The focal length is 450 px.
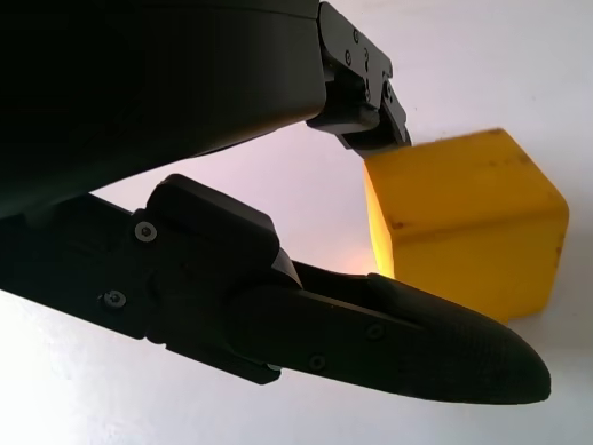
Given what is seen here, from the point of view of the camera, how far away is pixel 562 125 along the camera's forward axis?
0.796ft

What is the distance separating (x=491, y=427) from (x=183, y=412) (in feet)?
0.352

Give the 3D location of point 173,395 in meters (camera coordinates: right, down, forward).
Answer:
(-0.048, 0.067, 0.174)

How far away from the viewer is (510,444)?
14.2 centimetres

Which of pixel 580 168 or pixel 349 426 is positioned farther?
pixel 580 168

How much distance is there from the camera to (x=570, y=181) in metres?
0.216

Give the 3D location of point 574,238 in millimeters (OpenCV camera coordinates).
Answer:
(119, 7, 194)

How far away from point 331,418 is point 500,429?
0.179 ft

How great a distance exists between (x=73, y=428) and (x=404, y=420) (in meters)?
0.124

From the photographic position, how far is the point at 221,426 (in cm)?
16.2

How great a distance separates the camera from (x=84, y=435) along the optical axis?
168mm

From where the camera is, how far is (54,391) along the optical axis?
0.602 ft

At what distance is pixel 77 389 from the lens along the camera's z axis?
182mm

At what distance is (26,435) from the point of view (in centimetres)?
17.2

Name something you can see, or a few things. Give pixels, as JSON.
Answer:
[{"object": "small yellow wooden-looking cube", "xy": [466, 222]}]

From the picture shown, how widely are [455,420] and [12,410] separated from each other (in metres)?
0.171
